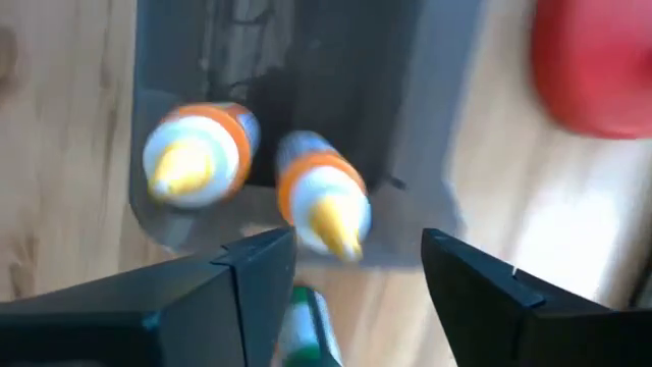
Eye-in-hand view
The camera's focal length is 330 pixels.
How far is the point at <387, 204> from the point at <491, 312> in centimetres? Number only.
16.2
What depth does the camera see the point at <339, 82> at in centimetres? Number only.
20.2
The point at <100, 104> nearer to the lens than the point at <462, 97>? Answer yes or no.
yes
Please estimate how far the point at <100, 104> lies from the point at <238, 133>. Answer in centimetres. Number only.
10.6
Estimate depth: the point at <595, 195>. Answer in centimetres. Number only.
26.5
